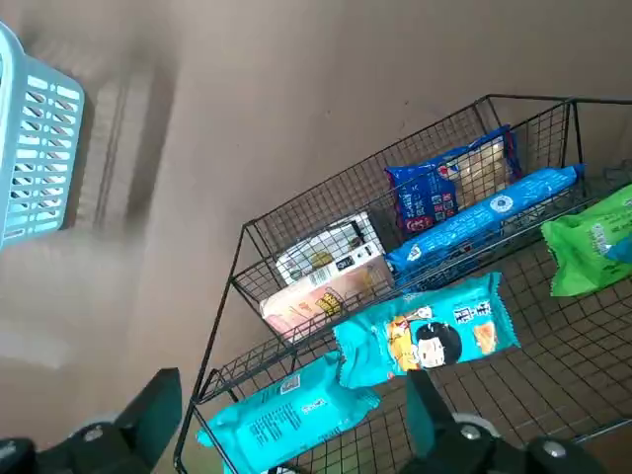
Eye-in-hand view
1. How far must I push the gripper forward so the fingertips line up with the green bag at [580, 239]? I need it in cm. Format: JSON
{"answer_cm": 8.4}
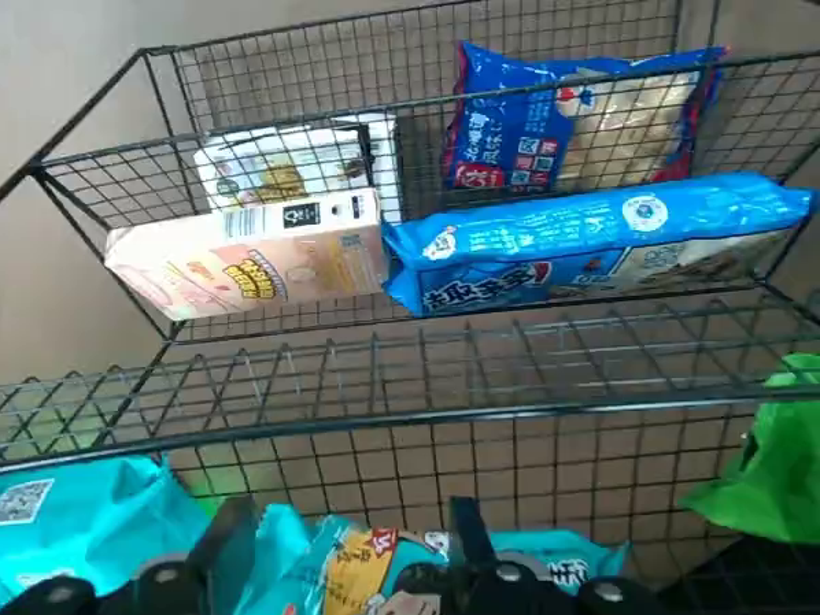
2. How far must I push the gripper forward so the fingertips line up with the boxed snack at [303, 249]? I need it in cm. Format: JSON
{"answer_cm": 15.3}
